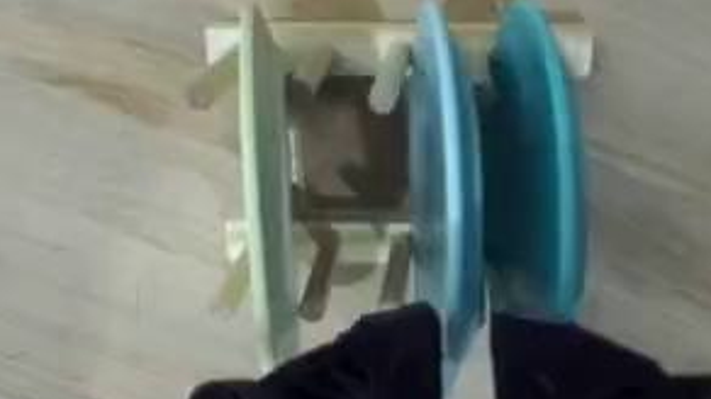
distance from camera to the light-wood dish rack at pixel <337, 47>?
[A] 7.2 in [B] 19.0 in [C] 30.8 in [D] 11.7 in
D
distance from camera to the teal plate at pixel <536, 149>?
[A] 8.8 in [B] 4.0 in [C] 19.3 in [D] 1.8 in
A
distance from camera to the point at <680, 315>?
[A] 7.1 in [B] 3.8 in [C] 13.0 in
C
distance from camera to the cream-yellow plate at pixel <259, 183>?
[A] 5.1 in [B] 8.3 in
B
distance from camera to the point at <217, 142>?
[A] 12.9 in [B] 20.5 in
A
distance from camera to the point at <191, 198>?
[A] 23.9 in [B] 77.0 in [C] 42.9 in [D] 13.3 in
D
